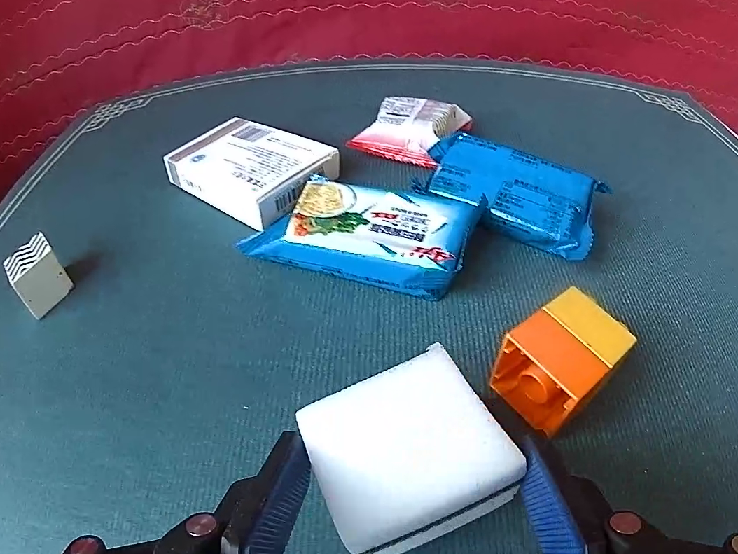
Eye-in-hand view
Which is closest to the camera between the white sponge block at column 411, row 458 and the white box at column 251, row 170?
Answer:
the white sponge block
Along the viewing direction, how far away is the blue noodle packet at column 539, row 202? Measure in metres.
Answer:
around 0.198 metres
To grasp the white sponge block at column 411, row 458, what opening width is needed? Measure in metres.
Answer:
around 0.048 metres
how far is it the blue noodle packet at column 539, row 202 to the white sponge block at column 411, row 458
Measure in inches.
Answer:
around 5.7 inches
